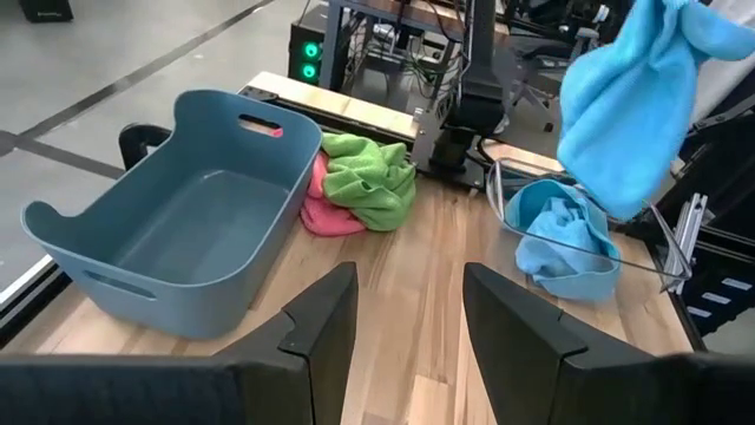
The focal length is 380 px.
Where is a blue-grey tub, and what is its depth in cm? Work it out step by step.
Location: (177, 224)
Opposite edges: (106, 312), (226, 92)
Apparent span = √((226 - 106)² + (312 - 92)²) = 251 px
Physical span ≈ 28.2 cm
Depth = focal length · physical span / apparent span = 380 · 28.2 / 251 = 42.7 cm
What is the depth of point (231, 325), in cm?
37.7
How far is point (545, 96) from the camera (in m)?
3.264
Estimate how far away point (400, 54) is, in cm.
254.6
